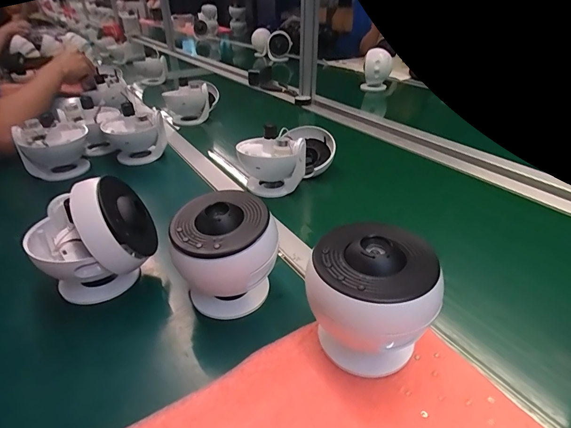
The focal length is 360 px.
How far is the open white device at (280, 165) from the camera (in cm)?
66.3
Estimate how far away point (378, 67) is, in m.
1.206
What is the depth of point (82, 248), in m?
0.367
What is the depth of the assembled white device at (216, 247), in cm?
39.4
